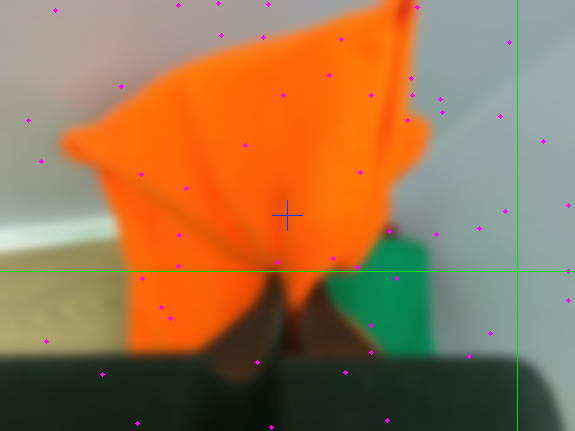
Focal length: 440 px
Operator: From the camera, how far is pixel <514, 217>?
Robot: 0.36m
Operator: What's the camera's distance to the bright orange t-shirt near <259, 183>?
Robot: 0.14m
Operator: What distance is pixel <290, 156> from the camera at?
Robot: 0.13m
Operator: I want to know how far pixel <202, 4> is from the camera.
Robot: 0.20m
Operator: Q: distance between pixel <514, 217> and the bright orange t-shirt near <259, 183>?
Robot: 0.30m
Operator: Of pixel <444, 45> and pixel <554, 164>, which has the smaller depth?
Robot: pixel <444, 45>
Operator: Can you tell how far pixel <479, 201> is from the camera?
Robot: 0.39m
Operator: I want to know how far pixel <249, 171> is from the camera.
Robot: 0.14m
